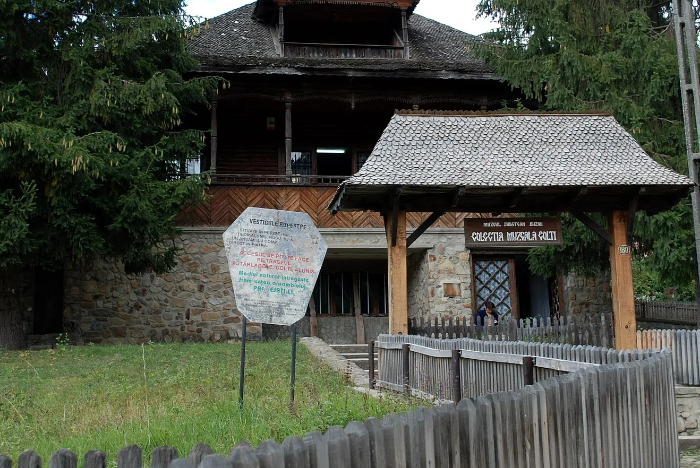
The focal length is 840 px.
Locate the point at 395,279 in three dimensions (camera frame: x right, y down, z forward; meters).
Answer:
(0.74, 0.74, 13.63)

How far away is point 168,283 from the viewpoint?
20.7 metres

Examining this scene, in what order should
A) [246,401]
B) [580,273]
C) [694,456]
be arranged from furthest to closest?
[580,273] → [694,456] → [246,401]

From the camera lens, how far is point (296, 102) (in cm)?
2242

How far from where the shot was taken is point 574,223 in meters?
19.6

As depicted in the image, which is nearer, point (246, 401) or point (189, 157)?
point (246, 401)

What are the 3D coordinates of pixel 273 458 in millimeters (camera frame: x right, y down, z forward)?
(-231, 675, 2577)

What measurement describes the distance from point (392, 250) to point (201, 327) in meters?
8.49

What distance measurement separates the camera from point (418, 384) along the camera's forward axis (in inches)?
446

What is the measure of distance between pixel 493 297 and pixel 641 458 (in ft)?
56.2

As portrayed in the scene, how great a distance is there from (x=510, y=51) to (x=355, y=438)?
19.4 m

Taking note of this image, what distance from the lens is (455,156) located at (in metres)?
13.8

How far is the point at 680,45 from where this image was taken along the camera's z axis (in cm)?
1376

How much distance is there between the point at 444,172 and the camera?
1326cm

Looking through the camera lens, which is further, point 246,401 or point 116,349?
point 116,349

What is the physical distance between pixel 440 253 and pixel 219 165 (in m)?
6.90

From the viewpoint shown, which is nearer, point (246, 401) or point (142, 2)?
point (246, 401)

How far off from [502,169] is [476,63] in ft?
35.4

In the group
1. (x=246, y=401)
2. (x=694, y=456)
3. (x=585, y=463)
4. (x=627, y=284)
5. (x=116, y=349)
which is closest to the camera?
(x=585, y=463)

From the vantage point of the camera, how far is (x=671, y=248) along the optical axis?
17912mm

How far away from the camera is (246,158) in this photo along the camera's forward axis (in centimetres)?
2399

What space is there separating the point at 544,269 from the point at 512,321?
18.6 ft

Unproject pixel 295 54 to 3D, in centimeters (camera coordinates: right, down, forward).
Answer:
(-151, -497, 2312)
